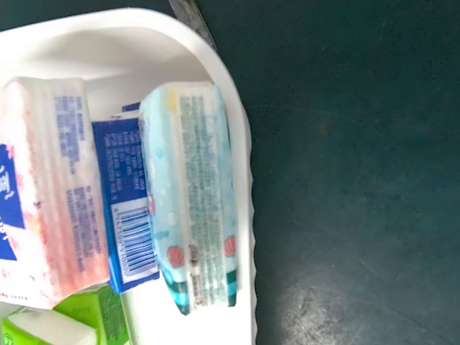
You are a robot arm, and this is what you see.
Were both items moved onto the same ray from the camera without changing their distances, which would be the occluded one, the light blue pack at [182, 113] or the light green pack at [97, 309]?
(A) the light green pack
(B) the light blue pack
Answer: (A) the light green pack
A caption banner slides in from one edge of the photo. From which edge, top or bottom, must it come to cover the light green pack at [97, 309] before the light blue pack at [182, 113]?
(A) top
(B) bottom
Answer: (B) bottom
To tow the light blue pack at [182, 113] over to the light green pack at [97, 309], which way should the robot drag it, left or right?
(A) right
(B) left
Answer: (B) left
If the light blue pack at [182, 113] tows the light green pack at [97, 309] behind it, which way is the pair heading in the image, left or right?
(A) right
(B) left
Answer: (A) right
